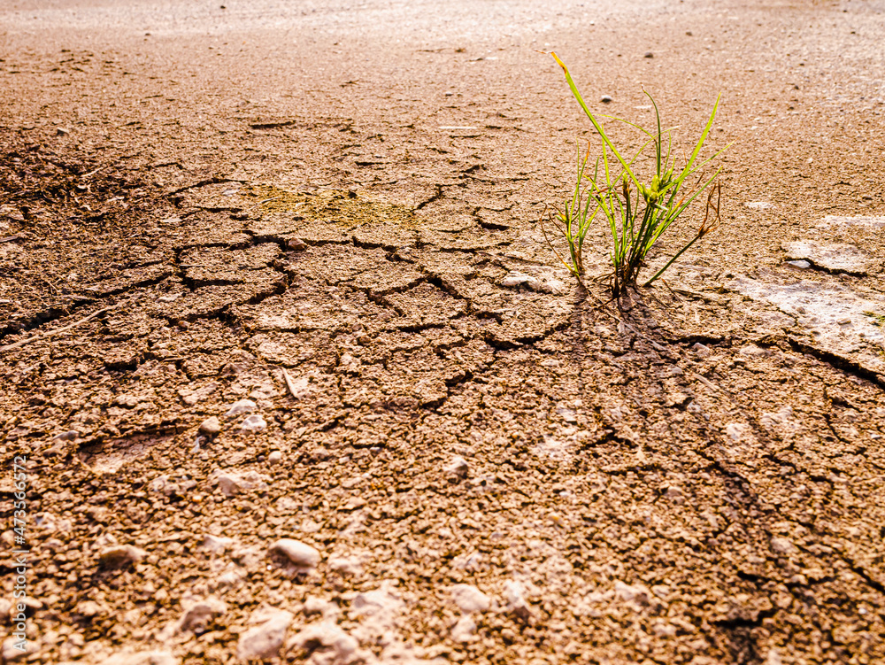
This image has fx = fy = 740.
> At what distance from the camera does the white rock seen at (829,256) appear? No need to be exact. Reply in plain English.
From the lens, the white rock seen at (829,256) is about 489 millimeters away.
